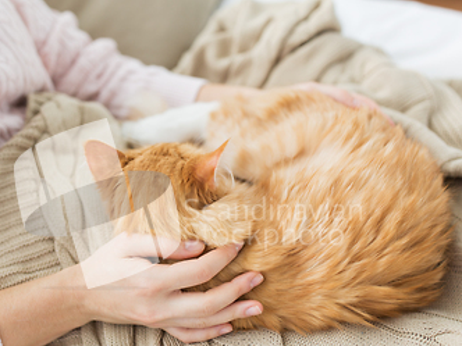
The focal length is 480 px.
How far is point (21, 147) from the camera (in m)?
0.555
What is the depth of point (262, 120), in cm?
60.1
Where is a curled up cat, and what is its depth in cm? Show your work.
Position in the image: (302, 207)
Endpoints: (91, 141), (444, 252)
Span in pixels = √((444 - 91)² + (252 - 141)²) = 370 px
Actual span ≈ 36.0 cm
Depth = focal length · actual span / span in pixels = 480 · 36.0 / 370 = 46.7 cm
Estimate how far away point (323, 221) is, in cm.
45.4
